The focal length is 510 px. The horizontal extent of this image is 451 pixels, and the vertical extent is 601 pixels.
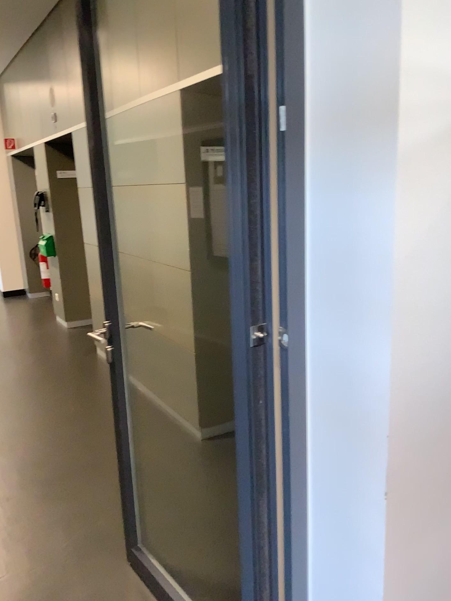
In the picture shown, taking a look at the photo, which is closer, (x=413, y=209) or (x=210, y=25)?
(x=413, y=209)

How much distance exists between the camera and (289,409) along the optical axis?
4.08 feet

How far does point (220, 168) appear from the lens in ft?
9.08

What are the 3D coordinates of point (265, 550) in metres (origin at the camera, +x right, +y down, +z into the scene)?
(0.11, 0.68, 1.38)

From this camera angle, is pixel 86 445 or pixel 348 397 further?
pixel 86 445

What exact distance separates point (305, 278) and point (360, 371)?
0.24 meters

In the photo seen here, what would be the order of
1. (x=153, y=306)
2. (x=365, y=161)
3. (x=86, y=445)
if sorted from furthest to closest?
1. (x=153, y=306)
2. (x=86, y=445)
3. (x=365, y=161)

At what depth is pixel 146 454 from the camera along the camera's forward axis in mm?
3064

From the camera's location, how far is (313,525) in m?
1.30

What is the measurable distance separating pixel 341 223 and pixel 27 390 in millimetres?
3646

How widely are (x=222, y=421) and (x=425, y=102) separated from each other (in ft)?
8.57

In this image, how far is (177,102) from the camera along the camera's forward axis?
2920mm

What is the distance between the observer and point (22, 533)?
2.41 m

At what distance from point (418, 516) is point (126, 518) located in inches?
59.6

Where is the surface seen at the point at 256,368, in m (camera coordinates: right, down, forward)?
(0.08, 0.17, 1.27)

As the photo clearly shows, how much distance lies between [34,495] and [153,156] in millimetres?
2072

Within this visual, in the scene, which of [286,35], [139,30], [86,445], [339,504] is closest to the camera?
[286,35]

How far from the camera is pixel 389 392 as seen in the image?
1.02 m

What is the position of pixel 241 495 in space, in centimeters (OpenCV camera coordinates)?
(4, 53, 138)

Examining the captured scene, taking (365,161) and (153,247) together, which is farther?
(153,247)

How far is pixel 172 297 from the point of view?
3351 millimetres

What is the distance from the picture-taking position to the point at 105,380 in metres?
4.25

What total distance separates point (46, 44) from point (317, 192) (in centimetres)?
429
